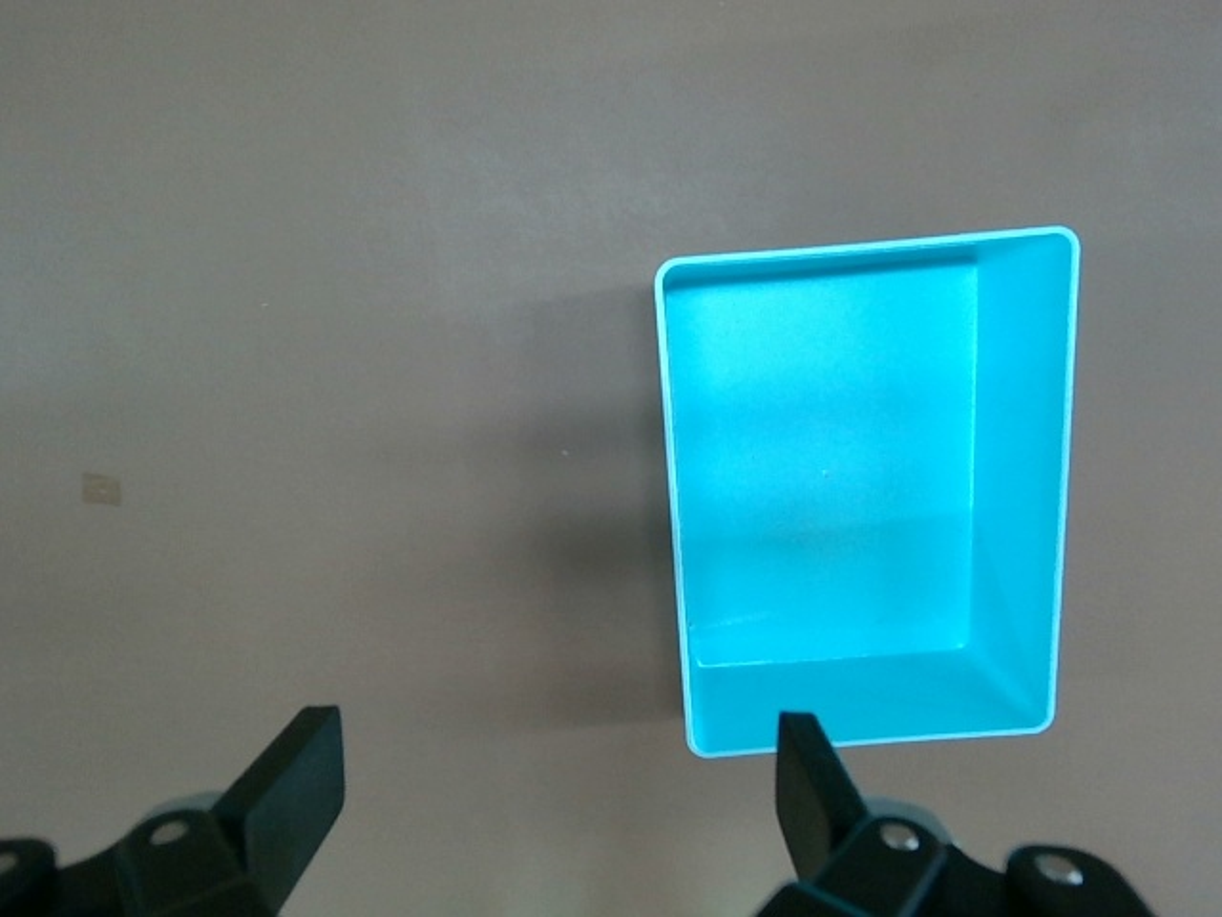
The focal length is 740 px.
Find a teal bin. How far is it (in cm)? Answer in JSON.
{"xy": [867, 396], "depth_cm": 53.2}
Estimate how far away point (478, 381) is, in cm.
53.5
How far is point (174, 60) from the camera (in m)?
0.492
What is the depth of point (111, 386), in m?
0.540
